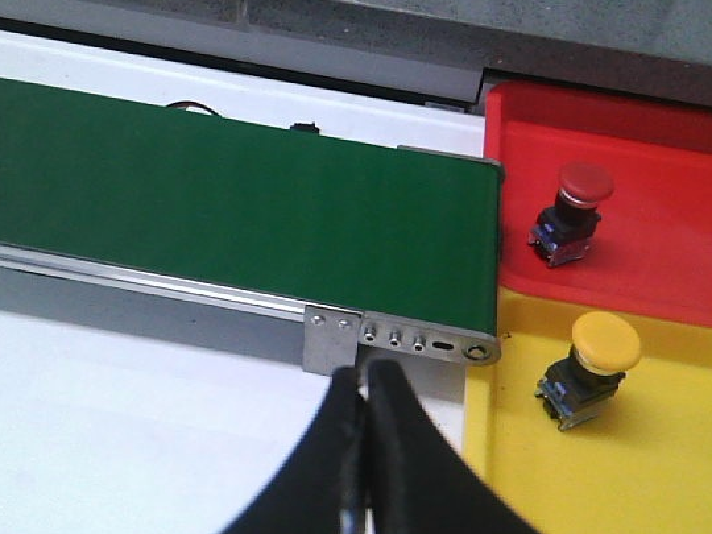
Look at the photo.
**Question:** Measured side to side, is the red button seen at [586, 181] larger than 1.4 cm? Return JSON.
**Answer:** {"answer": true}

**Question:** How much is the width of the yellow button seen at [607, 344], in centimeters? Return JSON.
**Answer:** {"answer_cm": 3.5}

